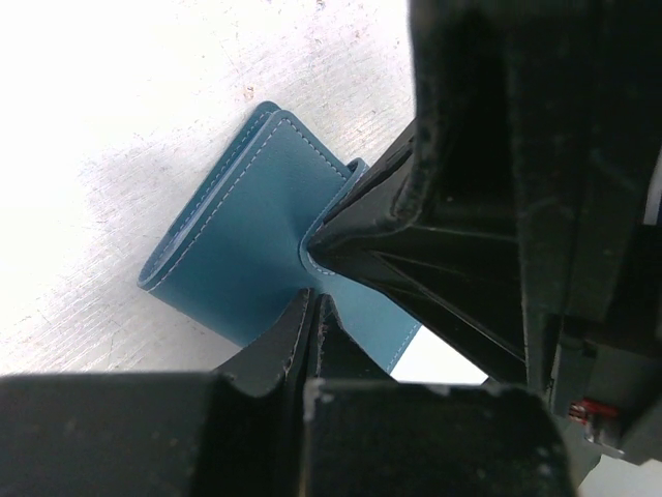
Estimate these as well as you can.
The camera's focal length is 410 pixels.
How far from the spot at pixel (441, 71) is the spot at pixel (92, 367), in cm? A rough figure will do. Say it as you would aloud. fourteen centimetres
how far is it the spot at pixel (297, 269) to the spot at pixel (639, 35)
[cm] A rough figure will do. Say it as you would aloud. twelve centimetres
Measure the straight-line distance from the spot at pixel (298, 106) to the spot at pixel (111, 254). [cm] A rough figure will do. Say it as you would aloud. eight centimetres
Please identify which of the spot at pixel (639, 35) and the spot at pixel (92, 367) is nearest the camera. the spot at pixel (639, 35)
how far away is the spot at pixel (560, 399) from the camera in this shot
[cm] A rough figure will do. Say it as you would aloud. eight centimetres
What's the depth to the spot at pixel (297, 269), in cm? A rough figure will do. Say it as you would aloud. fourteen centimetres
How far from the camera would you say the spot at pixel (298, 106) is, in cm? A rough figure will do. Say it as you would aloud. fifteen centimetres
what depth is the spot at pixel (111, 254) at
[cm] A rough figure will do. Say it as you would aloud. thirteen centimetres
